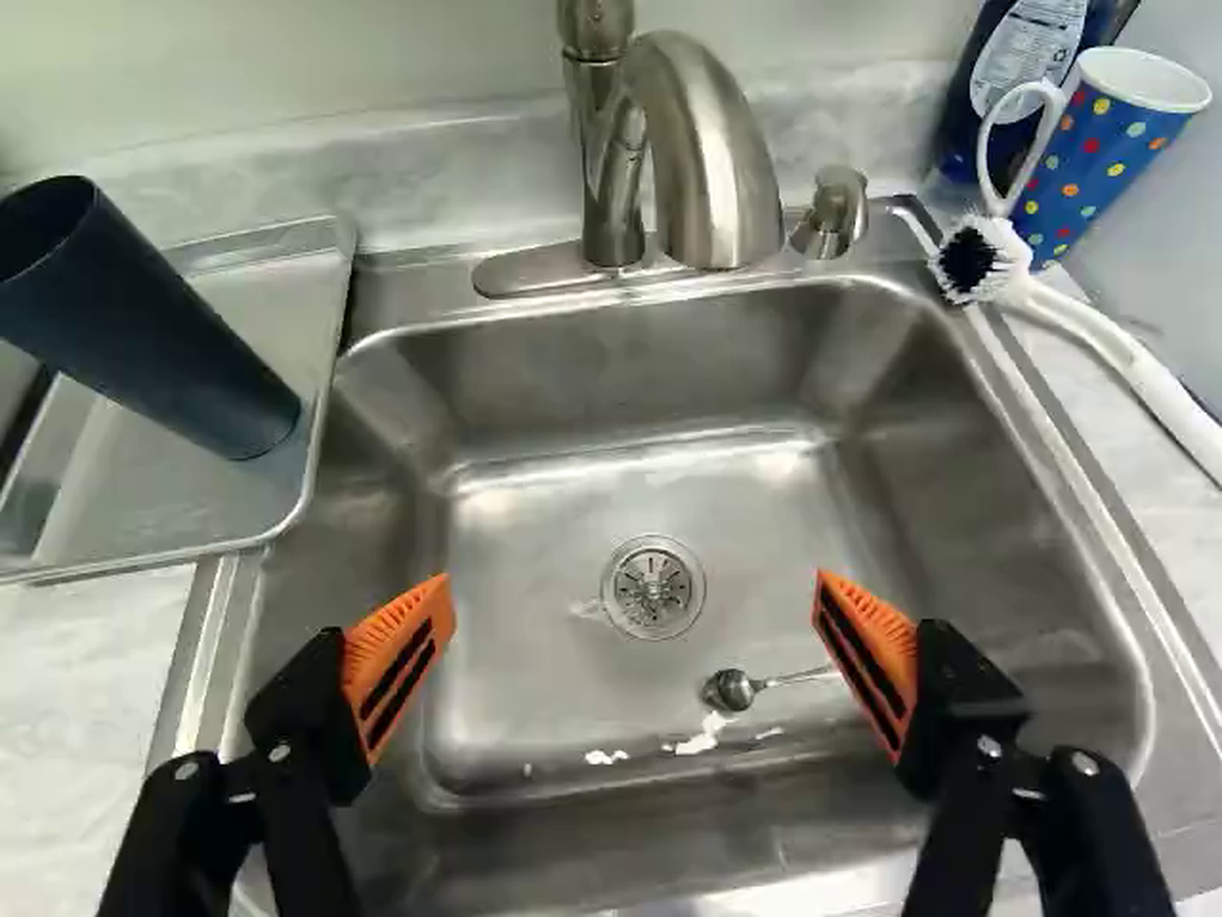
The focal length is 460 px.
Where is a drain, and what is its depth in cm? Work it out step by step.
Location: (652, 585)
Opposite edges: (600, 589), (703, 589)
Span in pixels = 703 - 600 = 103 px
Physical span ≈ 11.1 cm
Distance = focal length * physical span / span in pixels = 460 * 11.1 / 103 = 49.6 cm
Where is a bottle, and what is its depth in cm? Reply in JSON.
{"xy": [1035, 48], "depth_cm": 33.2}
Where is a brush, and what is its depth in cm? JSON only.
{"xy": [1140, 377], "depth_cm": 34.0}
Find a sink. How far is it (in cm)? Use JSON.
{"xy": [965, 428], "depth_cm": 38.0}
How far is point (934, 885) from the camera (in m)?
0.08
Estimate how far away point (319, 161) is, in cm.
39.2
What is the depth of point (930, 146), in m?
0.45
